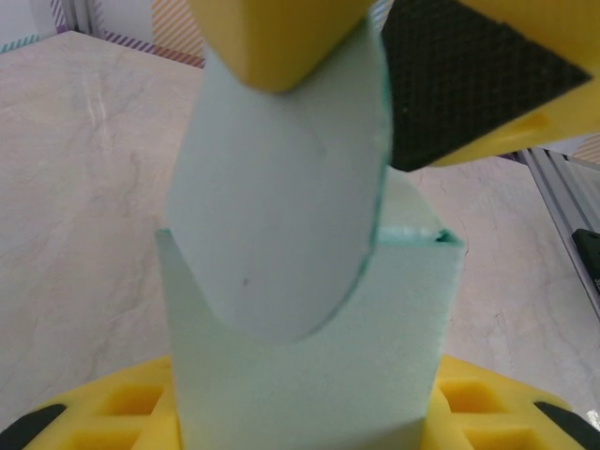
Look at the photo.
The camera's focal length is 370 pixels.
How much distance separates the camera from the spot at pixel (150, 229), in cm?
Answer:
Approx. 29.8 cm.
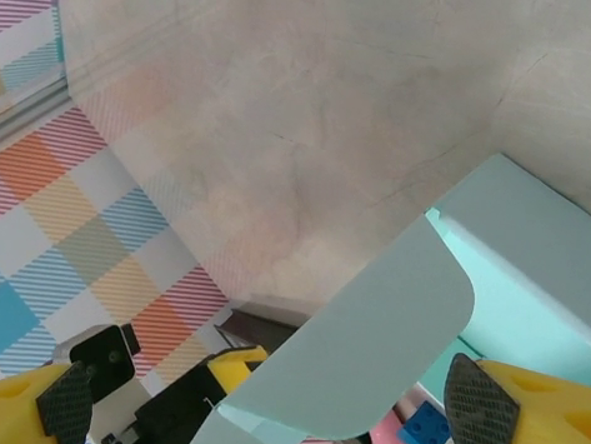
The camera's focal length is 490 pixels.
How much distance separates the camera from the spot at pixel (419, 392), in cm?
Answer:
Approx. 42.9 cm.
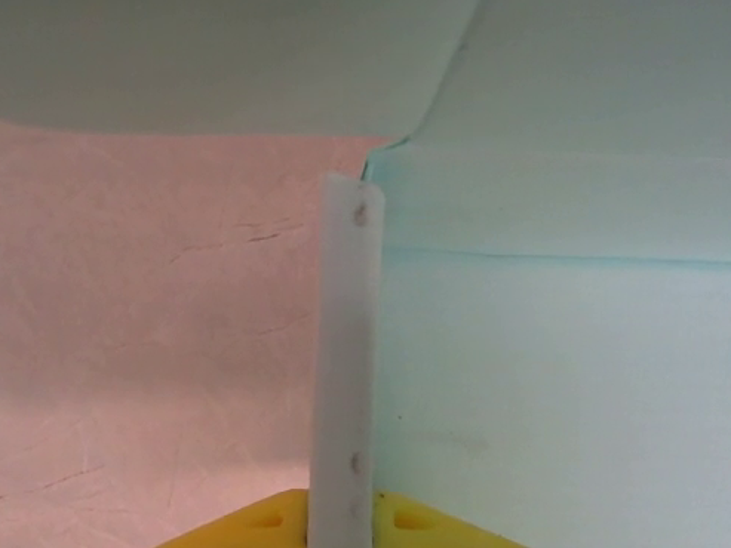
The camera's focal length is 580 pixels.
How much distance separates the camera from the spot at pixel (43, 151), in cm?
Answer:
Approx. 16.1 cm.
